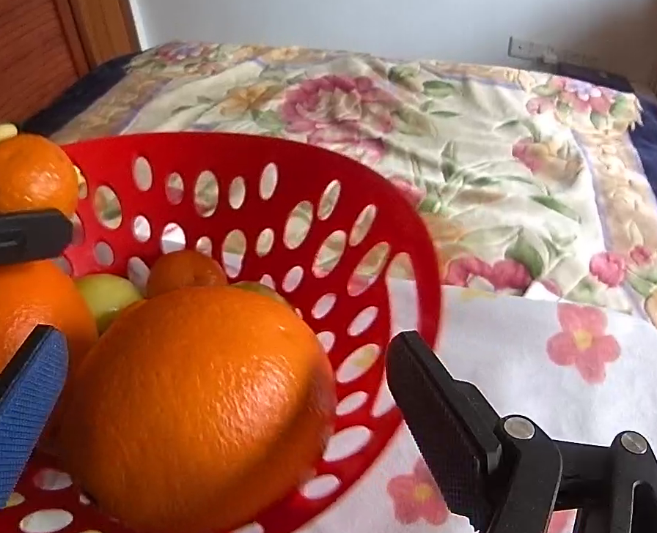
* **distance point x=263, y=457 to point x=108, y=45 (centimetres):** 216.6
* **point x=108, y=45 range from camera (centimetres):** 171.5
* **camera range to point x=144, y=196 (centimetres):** 25.0
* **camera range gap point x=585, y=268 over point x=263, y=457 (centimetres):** 52.0
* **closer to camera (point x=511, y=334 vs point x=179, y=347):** point x=179, y=347
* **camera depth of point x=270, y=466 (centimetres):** 10.4
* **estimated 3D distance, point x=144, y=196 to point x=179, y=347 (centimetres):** 17.5
